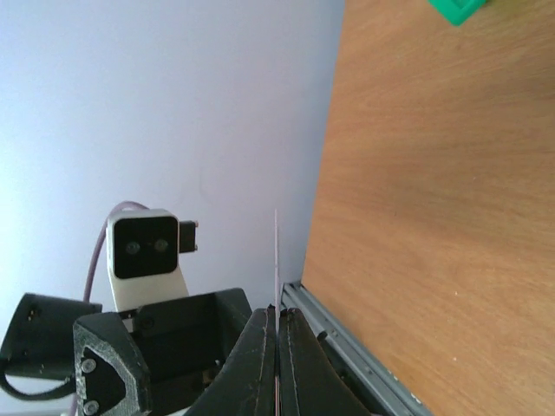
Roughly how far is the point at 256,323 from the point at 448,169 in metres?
0.333

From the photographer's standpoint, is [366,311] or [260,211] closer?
[366,311]

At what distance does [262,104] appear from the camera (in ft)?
2.234

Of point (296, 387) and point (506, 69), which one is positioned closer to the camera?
point (296, 387)

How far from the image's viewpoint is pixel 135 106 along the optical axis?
2.028ft

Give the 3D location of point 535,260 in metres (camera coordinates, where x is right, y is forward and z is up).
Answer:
(0.200, 0.259, -0.042)

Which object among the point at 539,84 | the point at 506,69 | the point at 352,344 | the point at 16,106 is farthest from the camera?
the point at 16,106

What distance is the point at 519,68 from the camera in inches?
11.36

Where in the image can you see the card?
[277,260]

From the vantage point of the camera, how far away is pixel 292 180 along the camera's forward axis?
0.723 metres

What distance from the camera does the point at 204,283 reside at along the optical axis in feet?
2.353

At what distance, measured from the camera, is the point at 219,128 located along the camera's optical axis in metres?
0.667

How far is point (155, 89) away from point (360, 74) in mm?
365

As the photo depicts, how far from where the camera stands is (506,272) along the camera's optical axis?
0.919 ft

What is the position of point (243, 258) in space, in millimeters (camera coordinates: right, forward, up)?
(-68, 729, -113)

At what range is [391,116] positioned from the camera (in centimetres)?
45.7

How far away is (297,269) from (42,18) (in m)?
0.657

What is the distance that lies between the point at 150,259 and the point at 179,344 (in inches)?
2.30
